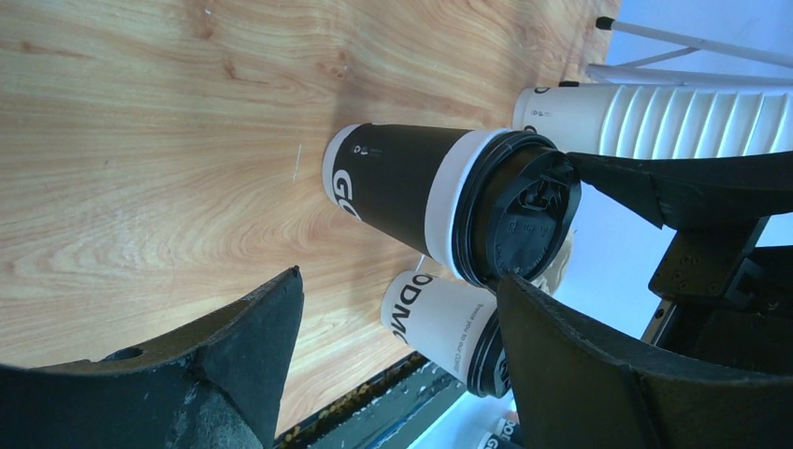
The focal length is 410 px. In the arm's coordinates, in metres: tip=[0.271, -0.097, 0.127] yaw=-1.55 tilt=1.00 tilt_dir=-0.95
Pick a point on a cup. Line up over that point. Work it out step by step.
Cup: at (469, 192)
Going straight down, the gripper lands at: (222, 204)
Offset right in the picture ≈ 0.066 m
Offset up in the picture ≈ 0.015 m
Picture right, in the arm's axes = (cos(yaw), sin(yaw)) = (cos(-1.55), sin(-1.55)) = (0.021, -1.000)
Picture up, in the arm's axes = (-sin(yaw), cos(yaw)) = (1.000, 0.021)
Move = offset right * picture right + offset up * picture up = 0.066 * (0.021, -1.000) + 0.015 * (1.000, 0.021) = (0.016, -0.066) m
Target = tip + move = (0.271, -0.097) + (0.016, -0.066) = (0.287, -0.163) m
Length of the move = sqrt(0.016^2 + (-0.066)^2) = 0.068 m
Lined up to begin with (within 0.02 m)? 0.068 >= 0.02, so no
